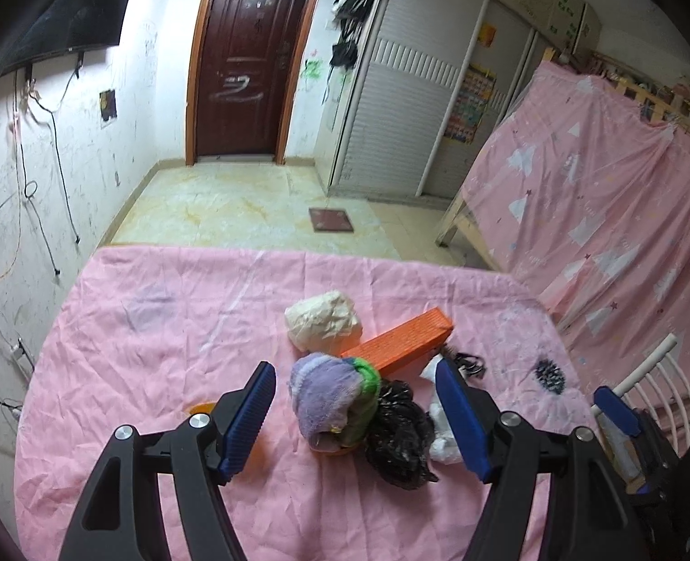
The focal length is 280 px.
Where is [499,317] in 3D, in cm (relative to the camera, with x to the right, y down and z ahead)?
(17.3, 4.0, 27.7)

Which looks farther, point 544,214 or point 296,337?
point 544,214

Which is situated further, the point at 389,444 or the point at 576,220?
the point at 576,220

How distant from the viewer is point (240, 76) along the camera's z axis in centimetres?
165.6

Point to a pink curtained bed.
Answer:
(602,190)

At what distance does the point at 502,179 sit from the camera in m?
1.263

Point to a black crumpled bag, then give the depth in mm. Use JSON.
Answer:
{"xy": [400, 435], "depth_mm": 127}

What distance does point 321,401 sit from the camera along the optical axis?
0.121 meters

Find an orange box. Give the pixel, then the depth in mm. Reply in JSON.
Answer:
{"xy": [402, 342], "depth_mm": 191}

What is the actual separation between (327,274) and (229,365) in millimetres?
123

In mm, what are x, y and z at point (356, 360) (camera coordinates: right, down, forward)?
(6, 42, 141)

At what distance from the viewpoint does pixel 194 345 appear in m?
0.181

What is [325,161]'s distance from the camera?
6.405ft

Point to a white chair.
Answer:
(647,380)

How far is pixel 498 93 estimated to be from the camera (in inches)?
62.35

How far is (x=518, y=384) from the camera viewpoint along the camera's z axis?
21.5 cm

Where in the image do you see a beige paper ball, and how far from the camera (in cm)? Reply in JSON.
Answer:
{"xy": [322, 319], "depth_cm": 18.9}

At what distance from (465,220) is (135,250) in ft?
5.416

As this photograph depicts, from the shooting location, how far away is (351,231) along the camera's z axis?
5.536 ft

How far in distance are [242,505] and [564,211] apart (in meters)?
1.476

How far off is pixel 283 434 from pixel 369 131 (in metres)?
1.874

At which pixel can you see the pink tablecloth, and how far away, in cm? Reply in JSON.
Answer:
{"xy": [170, 330], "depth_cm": 18.3}

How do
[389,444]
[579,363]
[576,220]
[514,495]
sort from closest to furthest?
[514,495] → [389,444] → [579,363] → [576,220]
